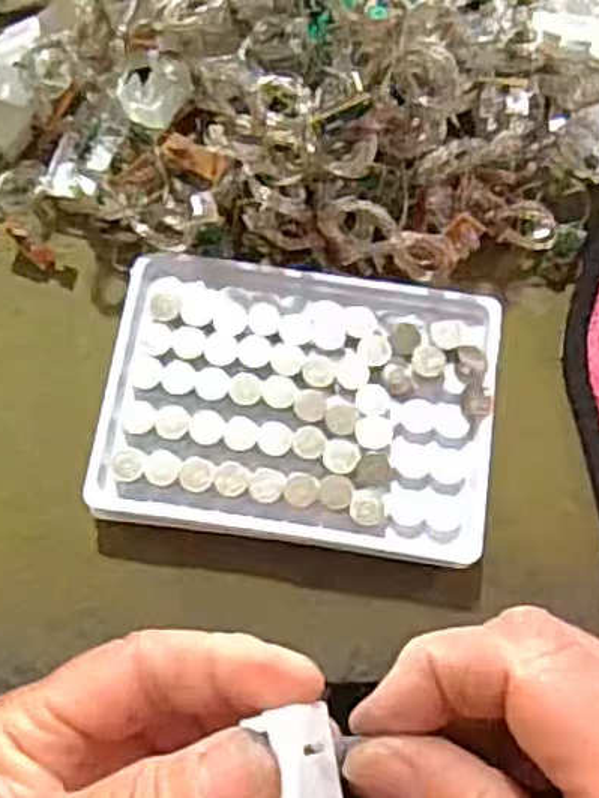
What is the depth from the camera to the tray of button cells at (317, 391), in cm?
31.4
